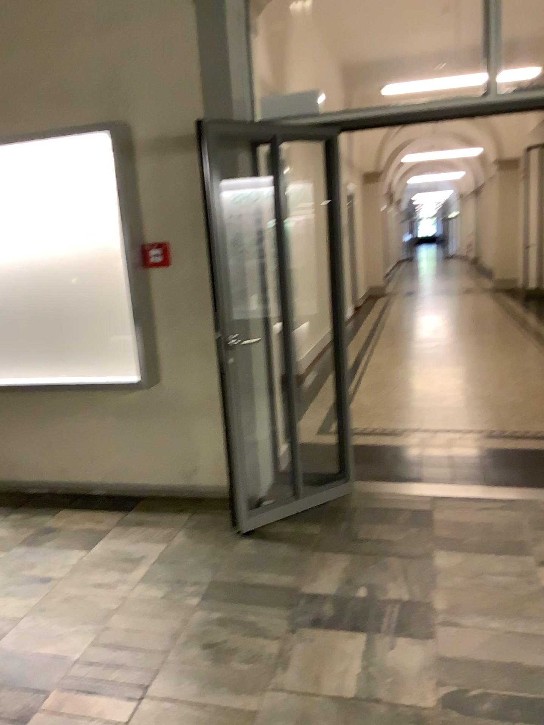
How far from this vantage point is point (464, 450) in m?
4.27

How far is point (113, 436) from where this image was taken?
12.4ft

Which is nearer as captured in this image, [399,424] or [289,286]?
[289,286]

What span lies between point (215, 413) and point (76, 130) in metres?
1.83

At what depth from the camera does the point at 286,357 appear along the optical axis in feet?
11.1

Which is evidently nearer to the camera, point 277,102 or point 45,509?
point 277,102

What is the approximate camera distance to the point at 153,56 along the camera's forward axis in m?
3.27

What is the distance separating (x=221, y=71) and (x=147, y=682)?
9.47ft

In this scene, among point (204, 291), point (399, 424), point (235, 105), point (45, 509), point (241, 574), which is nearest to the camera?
point (241, 574)

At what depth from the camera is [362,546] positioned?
304 centimetres

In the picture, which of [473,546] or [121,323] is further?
[121,323]

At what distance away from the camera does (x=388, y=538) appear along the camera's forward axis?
10.2 feet

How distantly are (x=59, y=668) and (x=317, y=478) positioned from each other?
1.88m

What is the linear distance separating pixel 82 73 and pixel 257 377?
199cm

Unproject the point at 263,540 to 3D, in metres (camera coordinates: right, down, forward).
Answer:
(-0.04, 0.98, 3.17)

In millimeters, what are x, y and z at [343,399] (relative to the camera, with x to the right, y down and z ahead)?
(424, 263, 3533)

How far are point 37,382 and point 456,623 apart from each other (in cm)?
275

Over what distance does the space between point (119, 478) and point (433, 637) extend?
2.21 m

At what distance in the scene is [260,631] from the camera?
2426 millimetres

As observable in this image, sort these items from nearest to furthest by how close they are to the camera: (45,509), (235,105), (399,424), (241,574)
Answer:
1. (241,574)
2. (235,105)
3. (45,509)
4. (399,424)

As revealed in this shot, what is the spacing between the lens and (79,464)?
152 inches

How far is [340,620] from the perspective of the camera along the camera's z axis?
97.0 inches

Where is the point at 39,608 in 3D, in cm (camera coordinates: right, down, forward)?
(-104, 114, 269)
